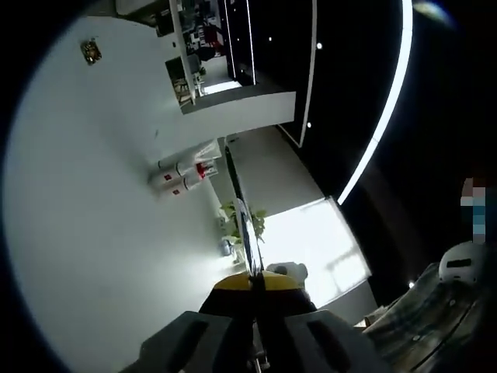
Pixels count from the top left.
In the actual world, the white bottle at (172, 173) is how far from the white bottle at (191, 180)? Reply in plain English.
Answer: The segment joining the white bottle at (172, 173) and the white bottle at (191, 180) has a length of 0.051m.
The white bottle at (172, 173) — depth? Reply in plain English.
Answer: The image puts the white bottle at (172, 173) at a depth of 0.332m.
